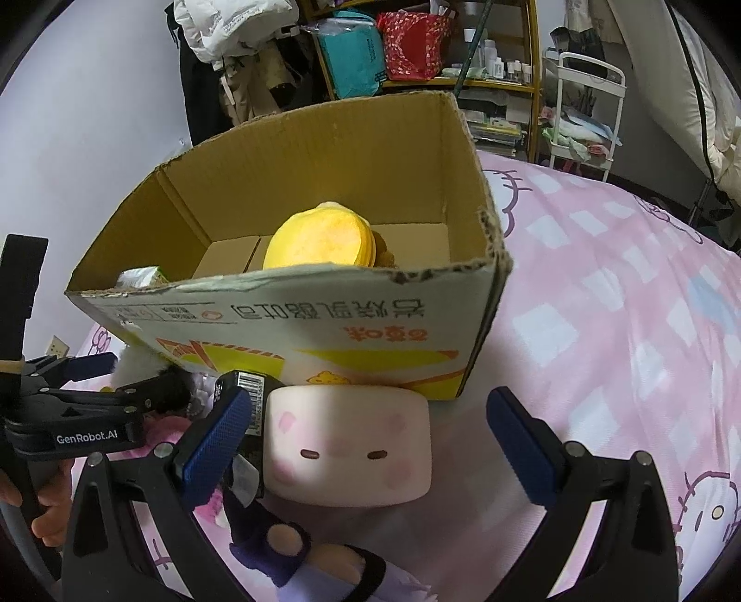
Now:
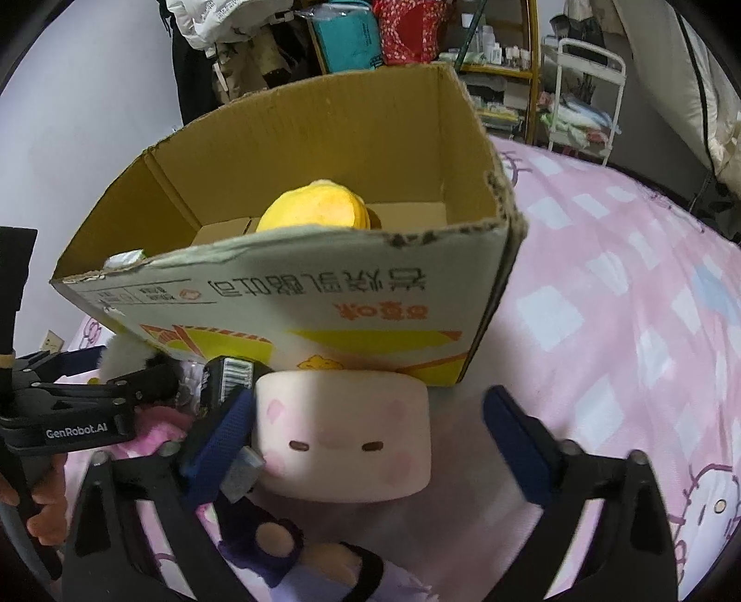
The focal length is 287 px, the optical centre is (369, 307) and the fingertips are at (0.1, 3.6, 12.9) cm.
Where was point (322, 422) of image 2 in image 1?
[330, 433]
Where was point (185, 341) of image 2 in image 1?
[200, 355]
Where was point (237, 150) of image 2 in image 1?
[247, 171]
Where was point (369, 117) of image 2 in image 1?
[373, 142]
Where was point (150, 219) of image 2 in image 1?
[161, 235]
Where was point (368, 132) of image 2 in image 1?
[372, 156]
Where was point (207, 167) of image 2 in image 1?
[218, 186]
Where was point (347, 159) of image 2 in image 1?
[352, 180]
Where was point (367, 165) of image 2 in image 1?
[371, 186]
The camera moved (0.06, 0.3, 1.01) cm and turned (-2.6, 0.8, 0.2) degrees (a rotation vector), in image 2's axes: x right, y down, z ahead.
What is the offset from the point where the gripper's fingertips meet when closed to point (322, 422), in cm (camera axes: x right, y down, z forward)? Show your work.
Match in image 1: (330, 433)
Lens distortion: small
With the camera's turn undone = (330, 433) rotated by (2.6, -0.8, -0.2) degrees = (327, 418)
Disparity in x = 327 − 322 = 5 px, too small to triangulate
Depth by eye ≈ 9.3 cm
Right of the camera ≈ -1.6 cm
Down from the camera ≈ 4.0 cm
Offset = (right, down, depth) − fingertips = (-1.6, 4.0, 9.3) − (0.1, 3.6, 12.9) = (-1.7, 0.4, -3.6) cm
Between the fingers? maybe
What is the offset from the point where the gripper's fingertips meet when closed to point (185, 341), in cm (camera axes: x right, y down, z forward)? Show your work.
Match in image 1: (200, 355)
Lens distortion: too large to triangulate
Depth by eye ≈ 12.5 cm
Right of the camera ≈ -9.5 cm
Down from the camera ≈ 1.8 cm
Offset = (right, down, depth) − fingertips = (-9.5, 1.8, 12.5) − (0.1, 3.6, 12.9) = (-9.6, -1.8, -0.4) cm
Between the fingers? no
